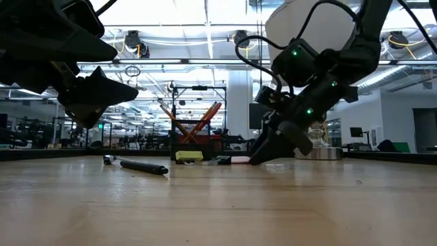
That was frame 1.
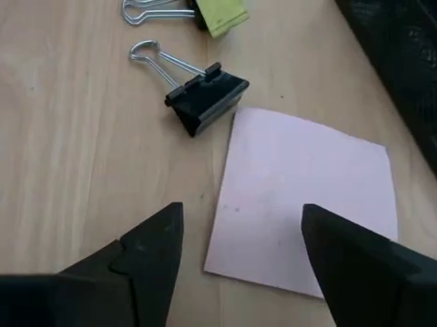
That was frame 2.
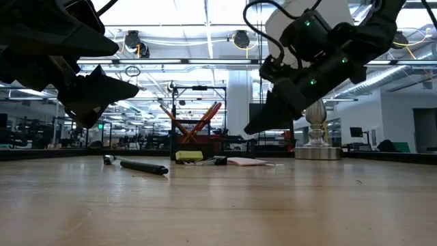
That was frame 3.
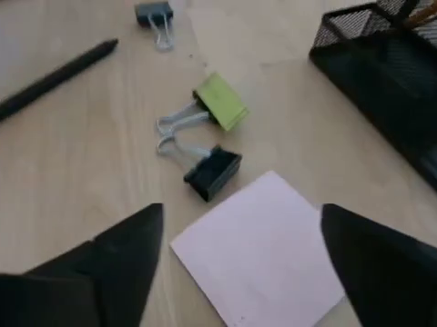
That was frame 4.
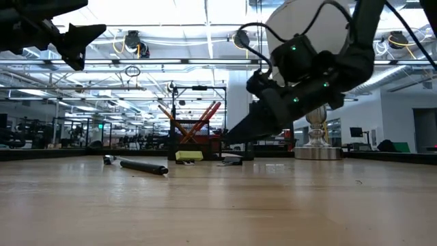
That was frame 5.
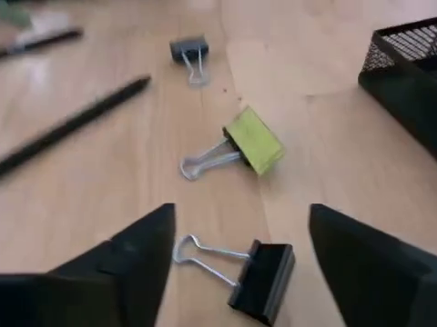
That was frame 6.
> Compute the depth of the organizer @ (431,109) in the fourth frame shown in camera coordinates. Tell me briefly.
Around 8.1 inches.
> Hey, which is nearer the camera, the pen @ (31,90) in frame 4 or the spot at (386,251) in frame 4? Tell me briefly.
The nearer one is the spot at (386,251) in frame 4.
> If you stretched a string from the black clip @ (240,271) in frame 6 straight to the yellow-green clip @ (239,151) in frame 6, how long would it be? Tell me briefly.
My estimate is 2.9 inches.
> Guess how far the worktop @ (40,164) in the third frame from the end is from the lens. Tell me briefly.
The depth is 7.3 inches.
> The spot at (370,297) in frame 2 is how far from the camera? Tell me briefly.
About 2.7 inches from the camera.
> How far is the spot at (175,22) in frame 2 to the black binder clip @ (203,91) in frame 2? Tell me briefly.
Somewhere around 1.7 inches.
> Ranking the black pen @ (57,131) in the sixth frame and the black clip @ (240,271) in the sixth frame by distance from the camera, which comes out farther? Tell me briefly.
The black pen, it's more distant.
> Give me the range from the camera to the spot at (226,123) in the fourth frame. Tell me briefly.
It's about 7.6 inches away.
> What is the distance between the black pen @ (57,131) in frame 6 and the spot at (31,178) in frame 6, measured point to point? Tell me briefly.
Straight line: 1.5 inches.
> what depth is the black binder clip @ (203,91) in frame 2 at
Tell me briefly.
Somewhere near 4.6 inches.
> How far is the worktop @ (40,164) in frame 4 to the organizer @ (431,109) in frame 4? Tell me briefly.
They're about 10.5 inches apart.
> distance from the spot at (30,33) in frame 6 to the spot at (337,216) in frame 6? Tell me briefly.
I get 15.9 inches.
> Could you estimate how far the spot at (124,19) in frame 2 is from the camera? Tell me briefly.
Approximately 5.0 inches.
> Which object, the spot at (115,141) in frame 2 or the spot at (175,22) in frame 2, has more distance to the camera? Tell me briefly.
The spot at (175,22) in frame 2 is more distant.
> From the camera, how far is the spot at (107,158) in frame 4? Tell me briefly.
Looks like 7.5 inches.
